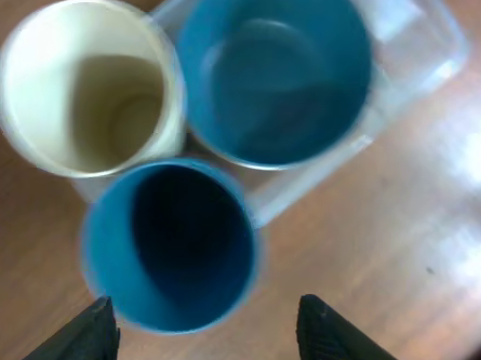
What two moves in the plane perpendicular to the gripper's axis would put the TCP in line with the blue cup at [276, 53], in centimeters? Roughly is fine.
The lateral and vertical move bringing the gripper in line with the blue cup at [276, 53] is 6 cm right and 4 cm up.
Is the blue cup at [276, 53] beyond where the jaws end up after a 20 cm advance along their pointing direction?
yes
